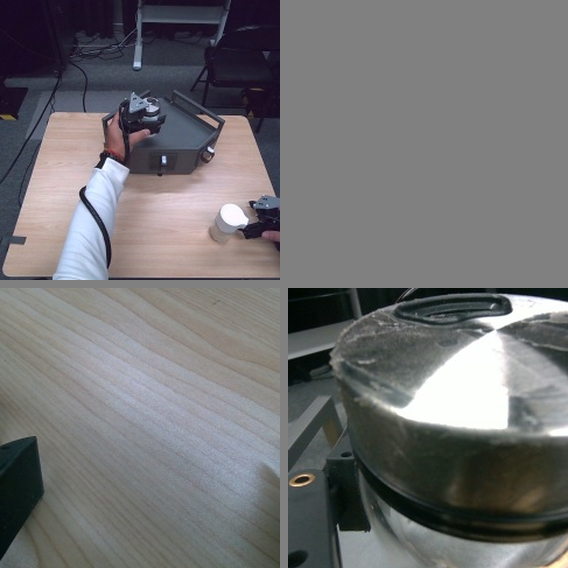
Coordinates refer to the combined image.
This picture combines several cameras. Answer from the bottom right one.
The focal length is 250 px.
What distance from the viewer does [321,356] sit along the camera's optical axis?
2417 mm

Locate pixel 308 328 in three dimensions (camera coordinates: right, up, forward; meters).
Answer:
(-0.995, 0.835, 2.187)

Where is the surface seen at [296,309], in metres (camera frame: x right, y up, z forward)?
(-1.038, 0.942, 2.083)

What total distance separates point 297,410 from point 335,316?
902mm

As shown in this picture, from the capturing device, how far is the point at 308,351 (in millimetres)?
2135

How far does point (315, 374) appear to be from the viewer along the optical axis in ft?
7.948

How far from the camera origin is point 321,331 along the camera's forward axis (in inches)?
85.67

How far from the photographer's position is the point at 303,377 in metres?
2.349

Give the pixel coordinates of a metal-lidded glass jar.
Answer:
[502, 405]

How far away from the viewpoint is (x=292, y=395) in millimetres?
2169

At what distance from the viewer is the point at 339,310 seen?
2248 millimetres

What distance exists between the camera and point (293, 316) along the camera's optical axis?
2089mm
